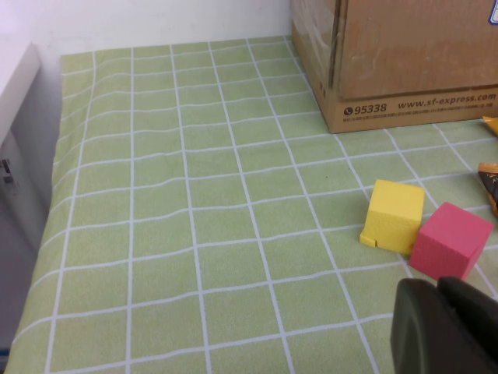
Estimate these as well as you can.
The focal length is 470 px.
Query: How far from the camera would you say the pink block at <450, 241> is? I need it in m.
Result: roughly 0.317 m
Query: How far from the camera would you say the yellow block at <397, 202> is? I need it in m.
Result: roughly 0.346 m
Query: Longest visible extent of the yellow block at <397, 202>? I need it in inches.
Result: roughly 2.0 in
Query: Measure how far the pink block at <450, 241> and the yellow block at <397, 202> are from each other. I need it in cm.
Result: roughly 4.7 cm
